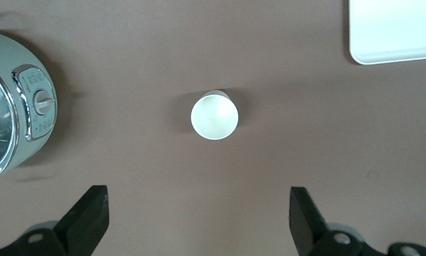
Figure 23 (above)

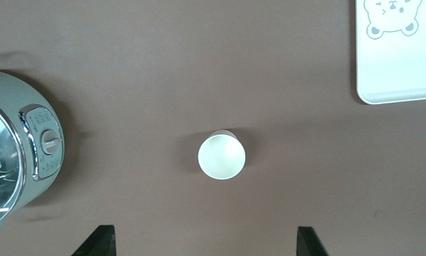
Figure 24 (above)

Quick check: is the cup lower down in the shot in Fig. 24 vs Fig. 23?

Yes.

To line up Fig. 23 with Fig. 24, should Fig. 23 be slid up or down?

Down.

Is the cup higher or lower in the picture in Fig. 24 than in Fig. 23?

Lower.

